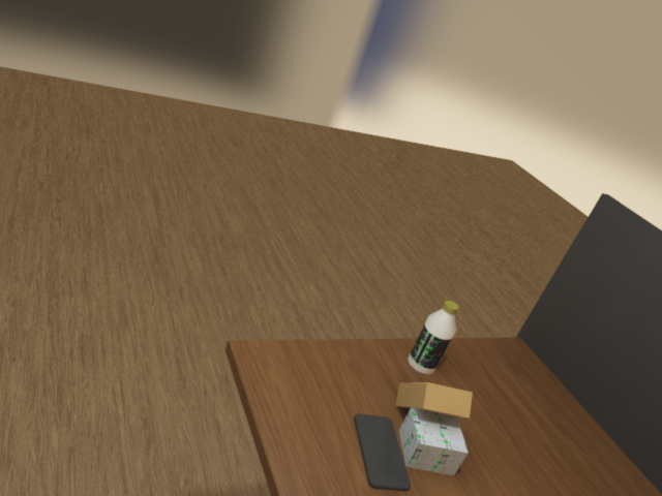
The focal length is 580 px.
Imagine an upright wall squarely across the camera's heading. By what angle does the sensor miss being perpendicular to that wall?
62°
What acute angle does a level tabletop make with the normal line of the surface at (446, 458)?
0°
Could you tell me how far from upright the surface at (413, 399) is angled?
0°
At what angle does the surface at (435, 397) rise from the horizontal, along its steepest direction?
46°
